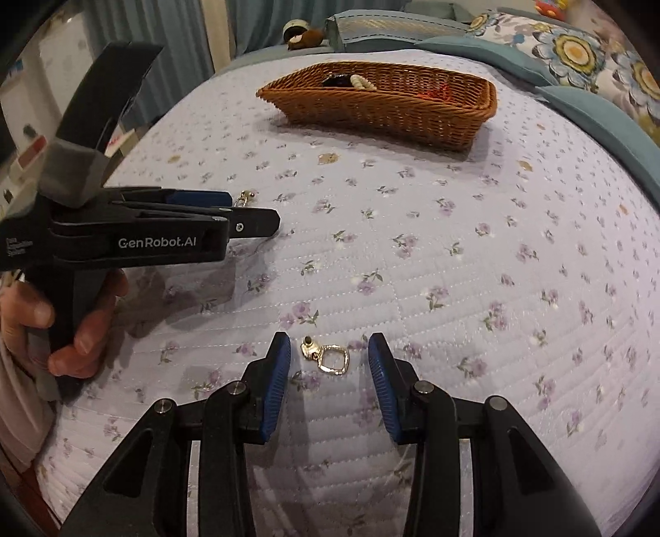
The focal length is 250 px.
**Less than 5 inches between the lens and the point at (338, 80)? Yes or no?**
no

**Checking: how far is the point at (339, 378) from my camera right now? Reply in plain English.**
Measured from the camera, the point at (339, 378) is 4.4 inches away.

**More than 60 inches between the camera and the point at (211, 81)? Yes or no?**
no

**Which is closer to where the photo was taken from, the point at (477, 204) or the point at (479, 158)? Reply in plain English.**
In the comparison between the point at (477, 204) and the point at (479, 158), the closer to the camera is the point at (477, 204).

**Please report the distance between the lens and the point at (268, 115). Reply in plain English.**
From where the picture was taken, the point at (268, 115) is about 12.7 inches away.

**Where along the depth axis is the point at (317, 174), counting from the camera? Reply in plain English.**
As far as I can tell, the point at (317, 174) is 8.3 inches from the camera.

